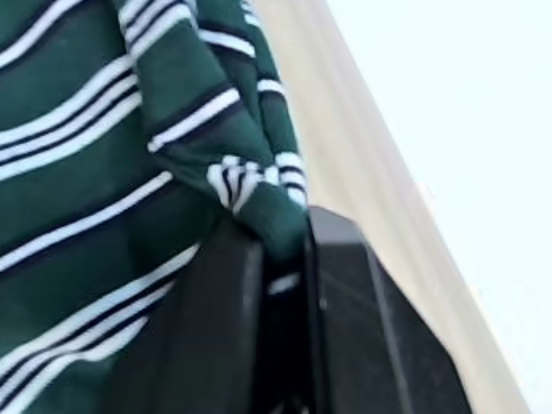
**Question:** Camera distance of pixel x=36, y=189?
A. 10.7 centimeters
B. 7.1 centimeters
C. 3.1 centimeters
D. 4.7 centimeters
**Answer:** A. 10.7 centimeters

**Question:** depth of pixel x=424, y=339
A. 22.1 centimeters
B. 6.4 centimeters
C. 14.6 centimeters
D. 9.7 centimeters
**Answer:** B. 6.4 centimeters

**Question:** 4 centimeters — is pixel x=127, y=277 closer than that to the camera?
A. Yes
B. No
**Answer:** B. No

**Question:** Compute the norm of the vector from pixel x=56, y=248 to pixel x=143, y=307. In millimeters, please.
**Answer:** 23 millimeters

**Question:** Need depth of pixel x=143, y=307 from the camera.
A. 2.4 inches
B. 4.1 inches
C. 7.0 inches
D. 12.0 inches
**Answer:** B. 4.1 inches

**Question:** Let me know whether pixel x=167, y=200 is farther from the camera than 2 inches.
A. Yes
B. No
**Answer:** A. Yes

